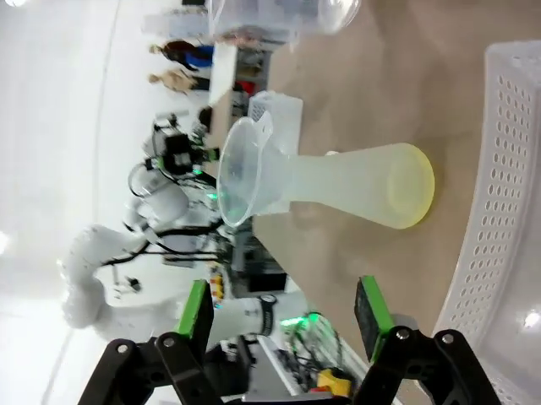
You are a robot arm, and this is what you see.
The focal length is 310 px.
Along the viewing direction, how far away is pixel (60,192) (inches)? 142.7 inches
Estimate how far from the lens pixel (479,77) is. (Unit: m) 0.244 meters
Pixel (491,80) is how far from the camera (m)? 0.167 meters
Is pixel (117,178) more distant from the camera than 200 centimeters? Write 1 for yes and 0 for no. 1
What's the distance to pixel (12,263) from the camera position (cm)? 345.4 centimeters
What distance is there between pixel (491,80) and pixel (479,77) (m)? 0.103 meters
